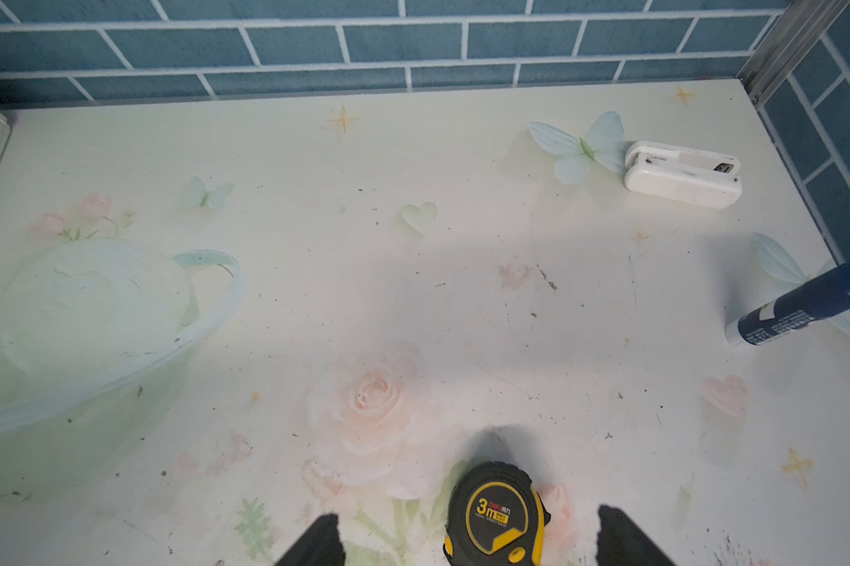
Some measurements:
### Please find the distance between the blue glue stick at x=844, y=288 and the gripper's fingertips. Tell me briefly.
Something like 28.4 cm.

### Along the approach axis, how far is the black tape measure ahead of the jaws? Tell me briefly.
8.6 cm from the fingertips.

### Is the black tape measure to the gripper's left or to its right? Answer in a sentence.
For the black tape measure, it's right.

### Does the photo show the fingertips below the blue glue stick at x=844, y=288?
Yes.

